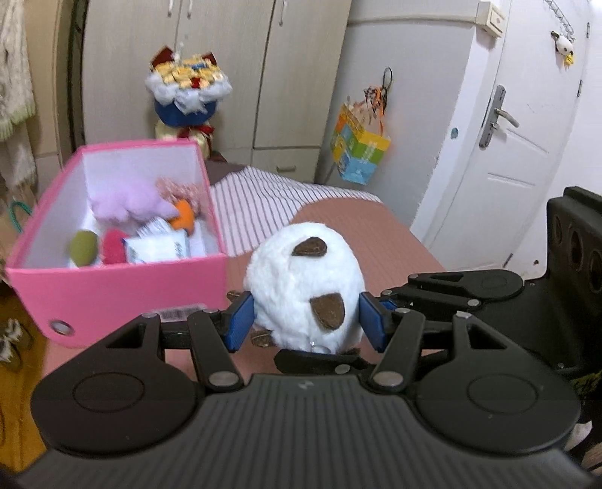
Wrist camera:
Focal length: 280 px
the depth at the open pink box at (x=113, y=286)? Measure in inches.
roughly 6.9 in
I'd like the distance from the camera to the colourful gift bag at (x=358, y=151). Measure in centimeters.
roughly 87.6 cm
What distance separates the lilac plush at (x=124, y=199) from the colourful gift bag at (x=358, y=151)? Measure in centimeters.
roughly 73.7 cm
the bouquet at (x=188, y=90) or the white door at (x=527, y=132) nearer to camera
the bouquet
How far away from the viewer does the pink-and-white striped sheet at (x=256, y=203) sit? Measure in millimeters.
roughly 473 mm
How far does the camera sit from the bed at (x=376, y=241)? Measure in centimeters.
roughly 47.0 cm
